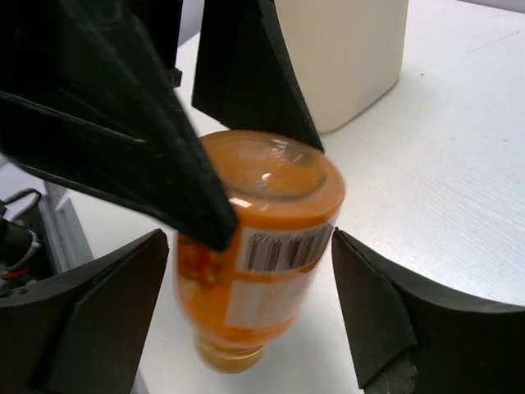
The TCP must translate sideways to align with the orange bottle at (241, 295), by 0.1 cm left.
